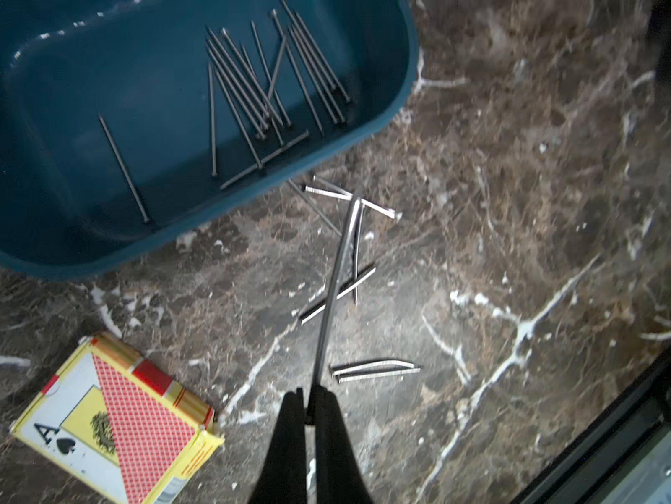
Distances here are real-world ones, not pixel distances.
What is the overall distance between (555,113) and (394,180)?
16.7 cm

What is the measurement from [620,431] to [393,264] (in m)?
0.276

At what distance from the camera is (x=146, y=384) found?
172 mm

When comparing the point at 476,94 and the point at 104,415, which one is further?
the point at 476,94

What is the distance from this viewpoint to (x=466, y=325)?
251 millimetres

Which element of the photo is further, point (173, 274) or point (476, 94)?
point (476, 94)

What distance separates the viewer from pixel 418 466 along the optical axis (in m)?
0.245

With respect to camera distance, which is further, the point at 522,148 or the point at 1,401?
the point at 522,148

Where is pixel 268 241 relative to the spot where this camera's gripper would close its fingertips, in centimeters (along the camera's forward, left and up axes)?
(11.1, 4.3, 5.6)

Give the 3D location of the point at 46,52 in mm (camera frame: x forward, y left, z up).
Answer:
(164, 185, 120)

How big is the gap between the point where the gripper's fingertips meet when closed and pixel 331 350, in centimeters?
12.8

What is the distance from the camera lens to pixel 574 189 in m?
0.274

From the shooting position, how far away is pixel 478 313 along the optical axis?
254mm

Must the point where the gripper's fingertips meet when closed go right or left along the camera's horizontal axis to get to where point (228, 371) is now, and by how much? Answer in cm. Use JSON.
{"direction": "left", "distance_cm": 7.2}

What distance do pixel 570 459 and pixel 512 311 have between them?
5.66 inches

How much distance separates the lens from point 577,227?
0.276 m

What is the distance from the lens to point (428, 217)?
0.239 m

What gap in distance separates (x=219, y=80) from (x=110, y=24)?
0.248 ft

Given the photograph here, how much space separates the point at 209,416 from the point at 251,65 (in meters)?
0.234

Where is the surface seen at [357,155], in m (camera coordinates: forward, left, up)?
(0.222, -0.016, 0.071)

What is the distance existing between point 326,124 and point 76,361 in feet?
0.721

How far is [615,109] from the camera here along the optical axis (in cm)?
28.3

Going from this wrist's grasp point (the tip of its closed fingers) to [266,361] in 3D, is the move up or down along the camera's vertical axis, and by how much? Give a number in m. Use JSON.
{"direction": "down", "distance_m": 0.029}

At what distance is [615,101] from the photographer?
0.928 feet

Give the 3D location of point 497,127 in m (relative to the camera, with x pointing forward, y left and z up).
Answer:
(0.253, -0.139, 0.101)

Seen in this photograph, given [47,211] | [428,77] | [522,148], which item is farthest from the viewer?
[522,148]

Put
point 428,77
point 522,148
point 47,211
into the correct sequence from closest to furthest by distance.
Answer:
point 47,211, point 428,77, point 522,148
